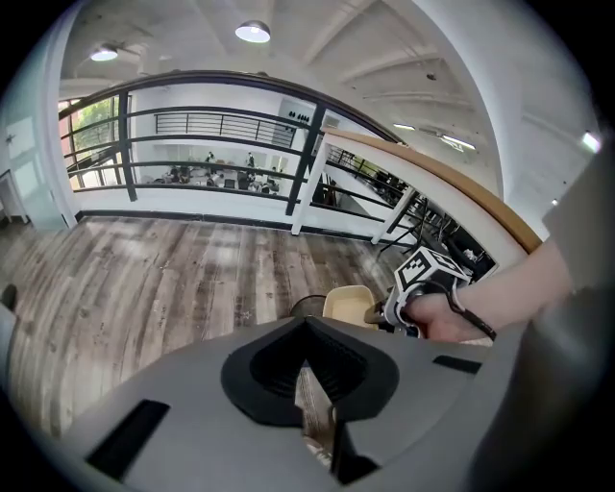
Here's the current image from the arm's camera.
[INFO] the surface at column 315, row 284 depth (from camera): 88 centimetres
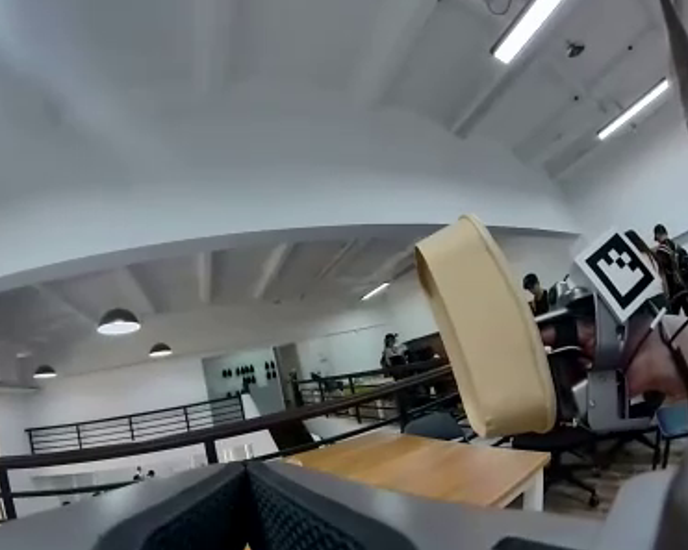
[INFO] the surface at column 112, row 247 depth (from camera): 130 centimetres
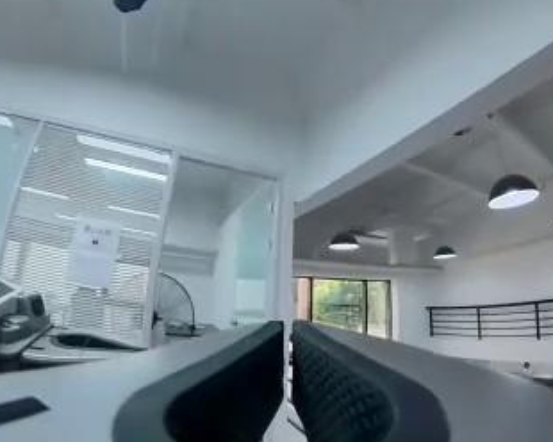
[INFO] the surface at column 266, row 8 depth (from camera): 193 centimetres
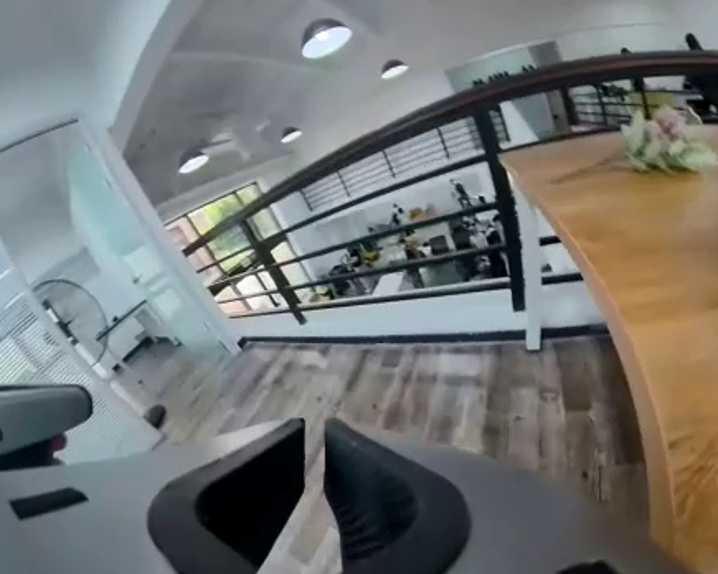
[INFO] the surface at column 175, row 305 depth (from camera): 186 centimetres
